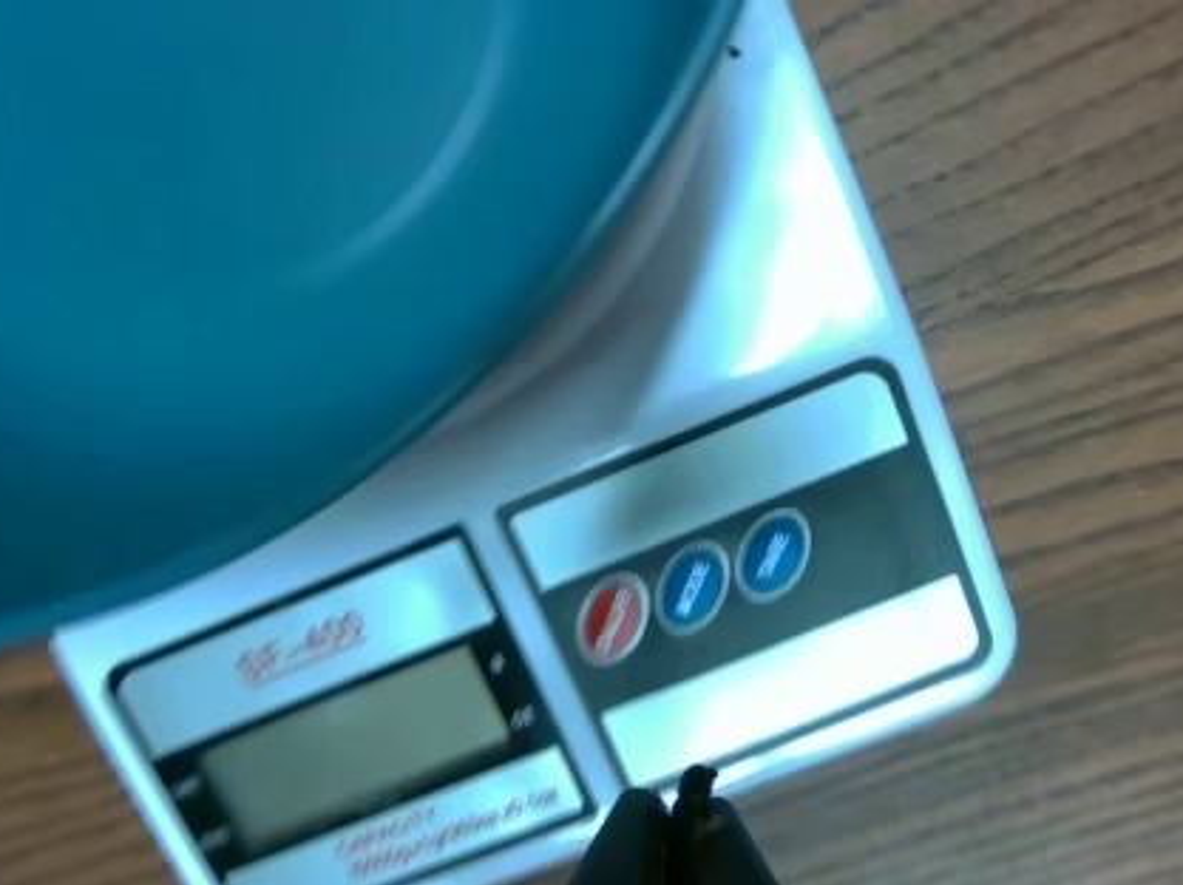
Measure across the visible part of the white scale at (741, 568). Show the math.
Physical size ≈ 15.1 cm
Opposite edges: (63, 663), (914, 332)
Size in the image = √((914 − 63)² + (663 − 332)²) = 913 px
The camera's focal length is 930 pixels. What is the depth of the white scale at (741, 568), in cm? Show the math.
Depth = focal length × physical size / size in the image = 930 × 15.1 / 913 = 15.4 cm
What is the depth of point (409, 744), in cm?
15.7
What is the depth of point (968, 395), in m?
0.167
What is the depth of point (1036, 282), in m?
0.165
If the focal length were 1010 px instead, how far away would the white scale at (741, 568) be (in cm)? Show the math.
Depth = focal length × physical size / size in the image = 1010 × 15.1 / 913 = 16.7 cm
